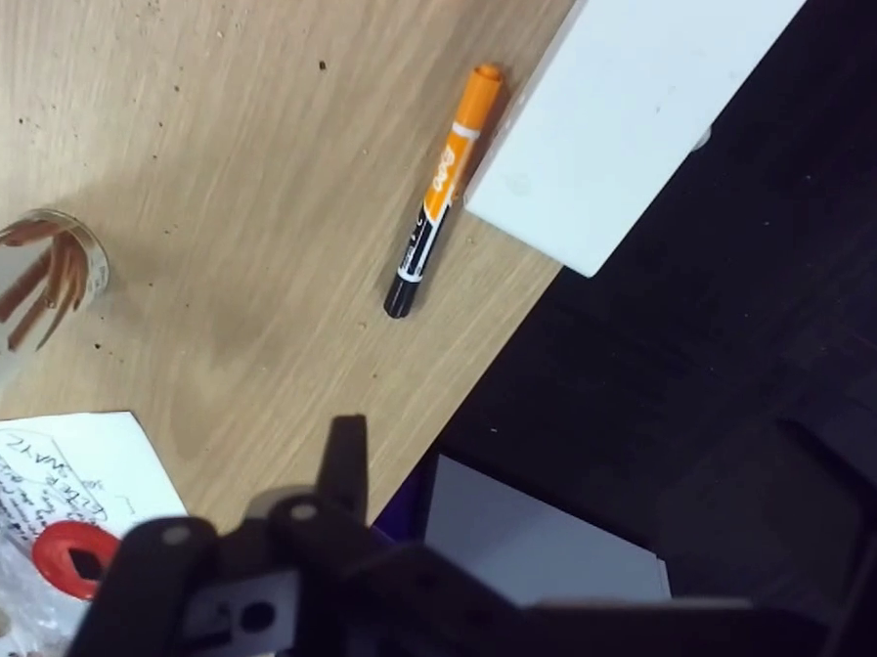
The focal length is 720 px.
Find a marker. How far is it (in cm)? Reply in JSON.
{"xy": [487, 76], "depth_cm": 36.7}
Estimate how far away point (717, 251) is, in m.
1.219
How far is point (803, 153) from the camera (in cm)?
111.1
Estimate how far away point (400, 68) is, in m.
0.384
